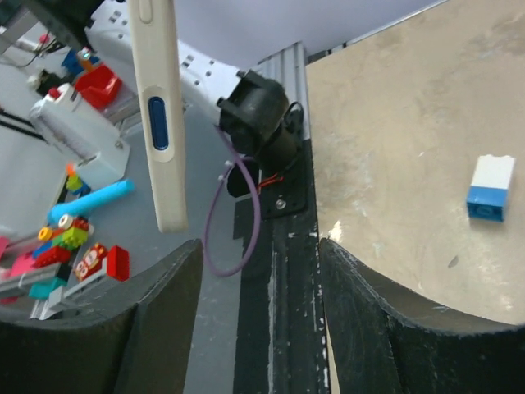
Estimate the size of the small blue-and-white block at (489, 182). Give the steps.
Physical size ≈ 6.3 cm
Edge pixels: (483, 218), (495, 157)
Apparent size = √((495 - 483)² + (218 - 157)²) = 62 px
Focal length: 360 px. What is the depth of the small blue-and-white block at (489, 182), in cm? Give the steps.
Distance from the camera = focal length × physical size / apparent size = 360 × 6.3 / 62 = 36.6 cm
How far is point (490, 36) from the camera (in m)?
0.48
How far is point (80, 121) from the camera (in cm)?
74.0
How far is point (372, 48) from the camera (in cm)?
59.4
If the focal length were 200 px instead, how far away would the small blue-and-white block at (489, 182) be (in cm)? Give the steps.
Distance from the camera = focal length × physical size / apparent size = 200 × 6.3 / 62 = 20.3 cm
